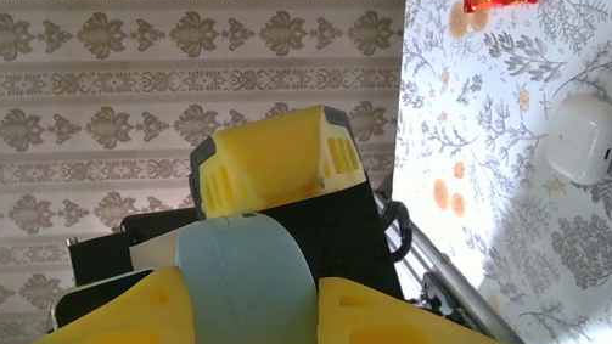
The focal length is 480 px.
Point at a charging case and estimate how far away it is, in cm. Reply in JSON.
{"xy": [585, 125], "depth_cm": 31.6}
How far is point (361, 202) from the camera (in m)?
0.182
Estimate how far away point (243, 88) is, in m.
0.743
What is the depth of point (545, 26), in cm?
37.6
